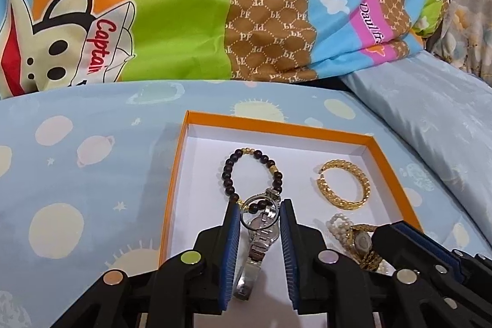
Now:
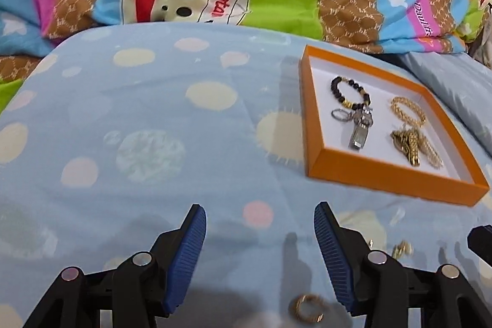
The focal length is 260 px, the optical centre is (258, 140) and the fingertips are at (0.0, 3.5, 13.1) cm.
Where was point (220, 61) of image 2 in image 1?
[77, 158]
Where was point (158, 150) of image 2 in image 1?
[10, 320]
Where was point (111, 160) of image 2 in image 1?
out of view
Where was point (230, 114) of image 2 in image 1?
[72, 263]
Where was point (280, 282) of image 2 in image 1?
out of view
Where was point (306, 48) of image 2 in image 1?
[187, 115]
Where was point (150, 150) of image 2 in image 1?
[4, 320]
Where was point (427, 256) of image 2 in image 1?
out of view
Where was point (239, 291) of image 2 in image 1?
out of view
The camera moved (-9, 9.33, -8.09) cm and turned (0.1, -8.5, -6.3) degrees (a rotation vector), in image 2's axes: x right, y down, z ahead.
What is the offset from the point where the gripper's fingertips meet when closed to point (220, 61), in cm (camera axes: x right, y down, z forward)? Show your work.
Match in image 1: (77, 158)
Lens distortion: too large to triangulate
Depth by eye ≈ 29.3 cm
Right of the camera ≈ -4.4 cm
Down from the camera ≈ -9.3 cm
From the fingertips = (right, down, depth) - fingertips = (-4.4, -9.3, 29.3) - (0.0, 3.5, 13.1) = (-4.4, -12.8, 16.2) cm
Between the fingers? no
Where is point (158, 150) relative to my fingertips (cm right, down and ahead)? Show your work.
Match in image 1: (10, 320)
Lens distortion: too large to triangulate
Depth by eye ≈ 17.9 cm
Right of the camera ≈ -7.2 cm
Down from the camera ≈ 0.7 cm
From the fingertips = (right, down, depth) - fingertips = (-7.2, 0.7, 17.9) - (0.0, 3.5, 13.1) = (-7.2, -2.8, 4.8) cm
Between the fingers? no
